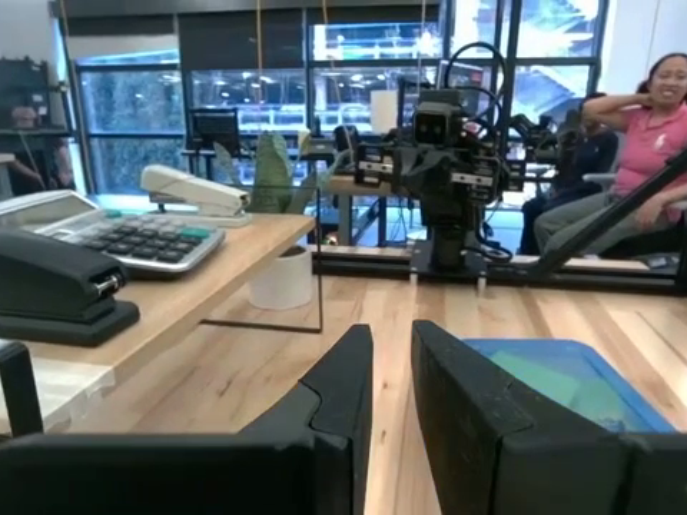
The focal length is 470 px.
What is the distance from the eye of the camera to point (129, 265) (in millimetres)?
304

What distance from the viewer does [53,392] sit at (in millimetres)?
184

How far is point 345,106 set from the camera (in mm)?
3783

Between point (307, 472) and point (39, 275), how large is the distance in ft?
0.769

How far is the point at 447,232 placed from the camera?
73.4cm

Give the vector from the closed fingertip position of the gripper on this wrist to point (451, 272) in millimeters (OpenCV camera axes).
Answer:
(160, 4, 625)

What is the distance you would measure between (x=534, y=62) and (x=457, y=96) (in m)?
3.410

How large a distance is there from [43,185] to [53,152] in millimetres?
299

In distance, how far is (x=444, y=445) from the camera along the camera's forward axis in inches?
3.18

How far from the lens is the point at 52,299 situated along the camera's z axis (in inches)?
8.78

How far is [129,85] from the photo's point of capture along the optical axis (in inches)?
155.40

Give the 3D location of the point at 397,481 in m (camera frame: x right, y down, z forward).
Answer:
(0.039, 0.164, 0.335)

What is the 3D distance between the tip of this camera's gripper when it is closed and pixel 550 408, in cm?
4.8

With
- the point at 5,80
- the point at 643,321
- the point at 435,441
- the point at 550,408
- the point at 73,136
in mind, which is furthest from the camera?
the point at 73,136

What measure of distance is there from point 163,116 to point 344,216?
268.7cm

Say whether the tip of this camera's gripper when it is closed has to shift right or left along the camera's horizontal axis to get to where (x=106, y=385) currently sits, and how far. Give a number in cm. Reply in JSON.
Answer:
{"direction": "left", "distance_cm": 11.4}

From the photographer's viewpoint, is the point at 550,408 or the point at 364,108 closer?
the point at 550,408

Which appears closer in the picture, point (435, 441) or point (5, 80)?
point (435, 441)

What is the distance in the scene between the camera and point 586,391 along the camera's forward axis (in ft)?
1.254

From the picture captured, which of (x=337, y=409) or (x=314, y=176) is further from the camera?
(x=314, y=176)

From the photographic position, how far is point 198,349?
52.9 cm

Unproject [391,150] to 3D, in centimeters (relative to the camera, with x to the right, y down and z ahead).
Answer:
(6.2, -13.7, 59.7)

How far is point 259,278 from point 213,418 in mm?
253

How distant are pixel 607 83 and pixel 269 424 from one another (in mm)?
4093

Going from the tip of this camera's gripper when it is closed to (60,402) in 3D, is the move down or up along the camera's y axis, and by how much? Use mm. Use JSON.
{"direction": "down", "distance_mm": 36}

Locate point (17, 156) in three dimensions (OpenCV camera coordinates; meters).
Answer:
(-2.389, -0.741, 3.400)

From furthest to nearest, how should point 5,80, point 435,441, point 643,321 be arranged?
point 5,80, point 643,321, point 435,441
